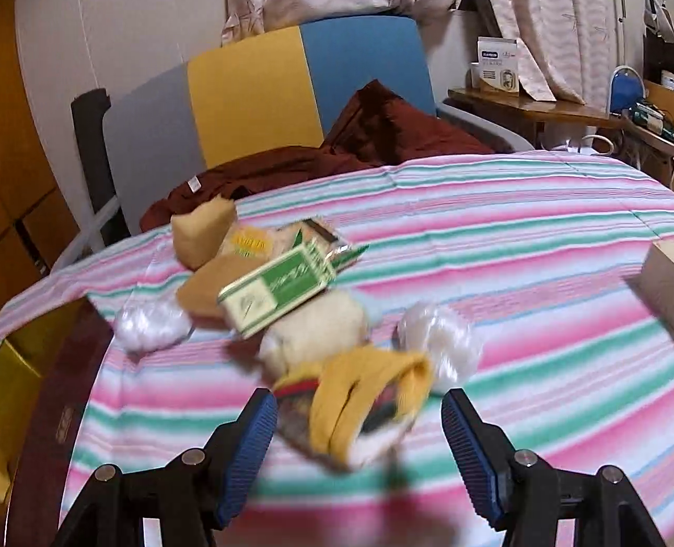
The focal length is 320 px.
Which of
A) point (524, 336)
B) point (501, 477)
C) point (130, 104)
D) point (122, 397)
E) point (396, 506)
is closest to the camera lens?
point (501, 477)

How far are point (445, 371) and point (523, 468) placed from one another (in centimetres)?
11.1

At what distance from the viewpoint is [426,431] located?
0.16 meters

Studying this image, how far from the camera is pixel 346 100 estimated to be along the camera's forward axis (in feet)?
2.91

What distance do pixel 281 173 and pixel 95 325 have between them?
2.397ft

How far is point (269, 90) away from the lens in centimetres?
85.5

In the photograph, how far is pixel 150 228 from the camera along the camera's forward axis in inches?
33.29

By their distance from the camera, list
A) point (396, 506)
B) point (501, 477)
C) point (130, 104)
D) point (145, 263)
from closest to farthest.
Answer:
point (501, 477) → point (396, 506) → point (145, 263) → point (130, 104)

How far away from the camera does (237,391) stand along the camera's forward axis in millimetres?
208

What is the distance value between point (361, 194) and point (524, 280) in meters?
0.24

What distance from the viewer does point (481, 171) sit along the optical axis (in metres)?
0.44

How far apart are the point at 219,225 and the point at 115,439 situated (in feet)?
0.81

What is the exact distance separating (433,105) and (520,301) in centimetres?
91.2

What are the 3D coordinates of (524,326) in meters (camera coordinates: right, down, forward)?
(0.139, 0.037, 0.206)

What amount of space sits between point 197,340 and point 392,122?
2.283ft

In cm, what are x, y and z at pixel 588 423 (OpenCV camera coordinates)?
(15.2, 8.7, 13.3)

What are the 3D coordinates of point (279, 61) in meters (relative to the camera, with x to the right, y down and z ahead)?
(-0.185, -0.661, 0.825)

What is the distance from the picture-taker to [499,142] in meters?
0.62

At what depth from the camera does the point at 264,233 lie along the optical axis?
313mm

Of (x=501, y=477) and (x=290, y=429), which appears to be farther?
(x=290, y=429)

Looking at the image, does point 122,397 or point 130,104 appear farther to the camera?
point 130,104

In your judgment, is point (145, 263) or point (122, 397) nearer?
point (122, 397)

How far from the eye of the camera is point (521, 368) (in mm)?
179
